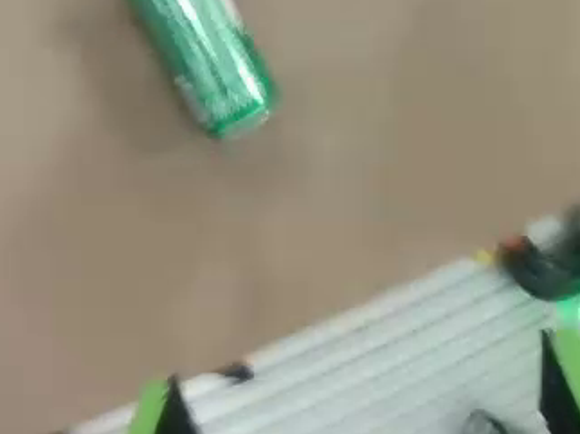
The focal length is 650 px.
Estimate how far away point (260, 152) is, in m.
0.441
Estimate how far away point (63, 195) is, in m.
0.382
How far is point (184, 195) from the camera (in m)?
0.419
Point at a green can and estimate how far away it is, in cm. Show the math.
Position in the image: (190, 18)
Opposite edges: (153, 41), (231, 0)
Size in the image = sqrt((231 - 153)^2 + (41 - 0)^2) = 88 px
True size ≈ 5.1 cm
Depth = focal length * true size / size in the image = 650 * 5.1 / 88 = 37.7 cm
